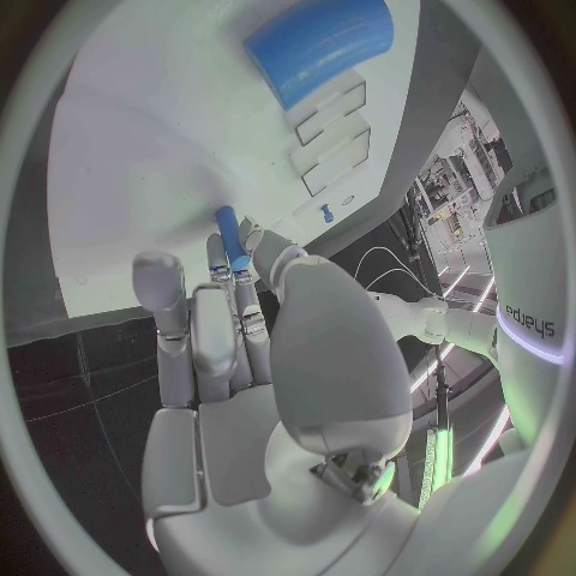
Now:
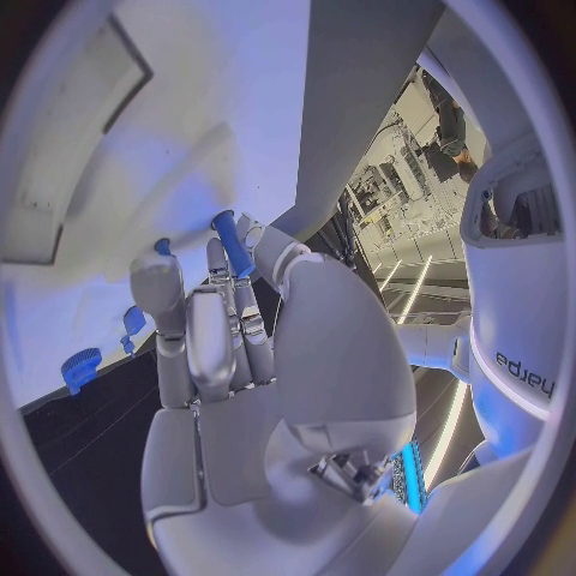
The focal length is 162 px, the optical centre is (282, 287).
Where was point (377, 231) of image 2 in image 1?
[445, 229]
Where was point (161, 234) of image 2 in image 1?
[324, 202]
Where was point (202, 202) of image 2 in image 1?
[343, 191]
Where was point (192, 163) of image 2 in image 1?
[348, 176]
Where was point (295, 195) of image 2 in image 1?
[379, 191]
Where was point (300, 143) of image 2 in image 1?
[386, 165]
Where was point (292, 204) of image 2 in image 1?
[375, 196]
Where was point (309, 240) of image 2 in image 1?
[375, 228]
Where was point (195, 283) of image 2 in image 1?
[310, 240]
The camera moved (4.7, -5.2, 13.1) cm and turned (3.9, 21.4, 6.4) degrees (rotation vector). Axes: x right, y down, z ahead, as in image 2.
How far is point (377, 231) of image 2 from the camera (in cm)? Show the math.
Same point in image 1: (445, 229)
Lens distortion: too large to triangulate
Depth ≈ 309.3 cm
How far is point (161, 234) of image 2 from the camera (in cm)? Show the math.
Same point in image 1: (324, 202)
Lens distortion: too large to triangulate
Depth ≈ 8.6 cm
